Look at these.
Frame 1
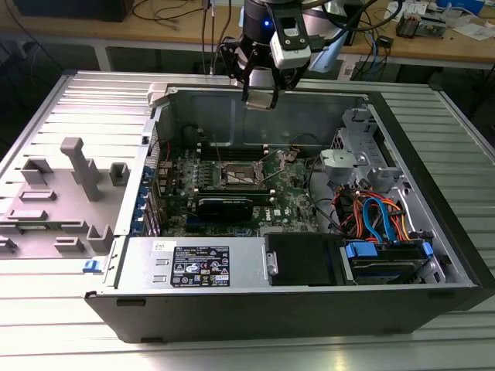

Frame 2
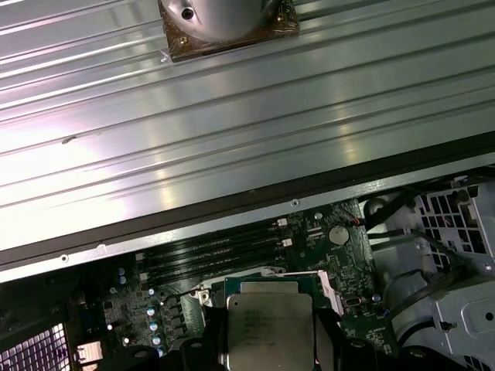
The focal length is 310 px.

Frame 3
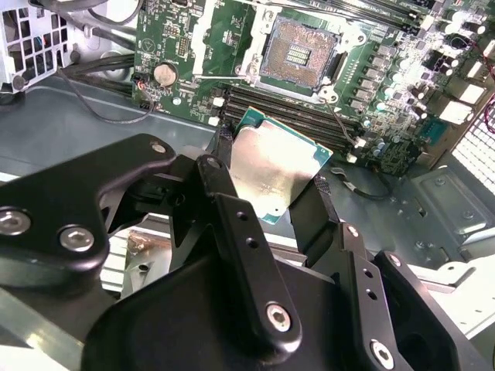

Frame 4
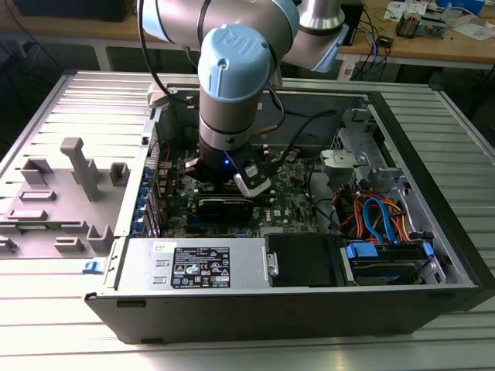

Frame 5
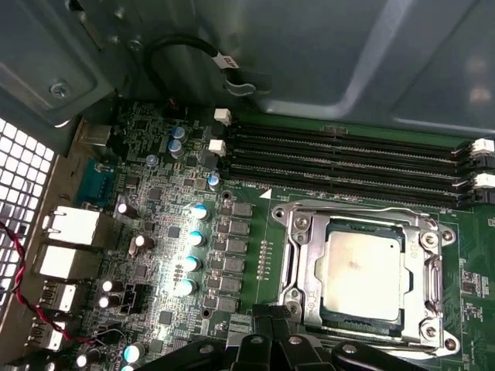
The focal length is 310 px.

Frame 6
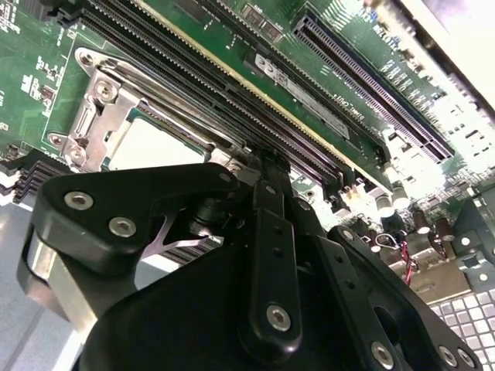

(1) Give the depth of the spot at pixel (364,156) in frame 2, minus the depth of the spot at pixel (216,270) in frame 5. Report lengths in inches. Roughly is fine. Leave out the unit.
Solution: 7
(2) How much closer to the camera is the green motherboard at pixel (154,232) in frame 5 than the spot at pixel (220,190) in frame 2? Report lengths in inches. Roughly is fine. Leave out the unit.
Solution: 7
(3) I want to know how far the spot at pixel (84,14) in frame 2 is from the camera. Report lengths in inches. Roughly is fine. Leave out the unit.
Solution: 15
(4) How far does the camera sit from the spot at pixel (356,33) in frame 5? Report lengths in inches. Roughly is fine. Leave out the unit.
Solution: 5
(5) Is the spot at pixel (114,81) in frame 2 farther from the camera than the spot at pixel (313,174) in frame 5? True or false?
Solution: True.
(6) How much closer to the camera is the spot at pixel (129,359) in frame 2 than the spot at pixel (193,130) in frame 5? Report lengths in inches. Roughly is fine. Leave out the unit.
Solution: 4
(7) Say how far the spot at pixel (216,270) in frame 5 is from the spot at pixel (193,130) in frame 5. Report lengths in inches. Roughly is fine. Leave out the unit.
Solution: 3
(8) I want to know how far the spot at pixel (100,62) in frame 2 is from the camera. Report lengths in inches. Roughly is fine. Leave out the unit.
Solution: 15
